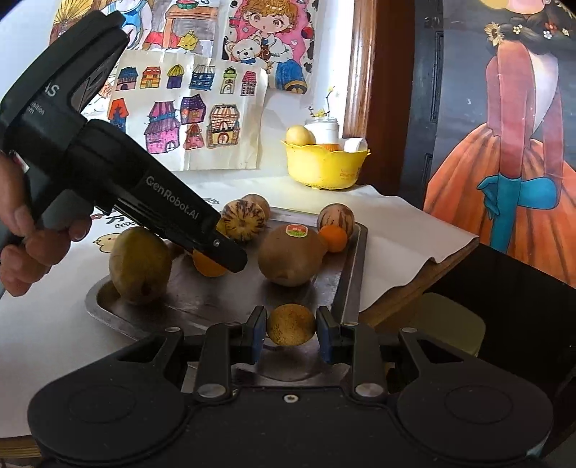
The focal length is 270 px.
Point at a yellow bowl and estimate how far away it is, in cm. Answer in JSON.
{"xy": [313, 166], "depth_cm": 56.1}
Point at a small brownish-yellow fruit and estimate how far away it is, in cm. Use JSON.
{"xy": [291, 325], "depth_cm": 12.9}
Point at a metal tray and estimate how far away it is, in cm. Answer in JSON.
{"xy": [197, 302], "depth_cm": 20.4}
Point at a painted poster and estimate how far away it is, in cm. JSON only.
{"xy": [270, 35], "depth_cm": 50.9}
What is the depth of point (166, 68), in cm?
41.4
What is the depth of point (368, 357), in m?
0.069
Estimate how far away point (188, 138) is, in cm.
51.8
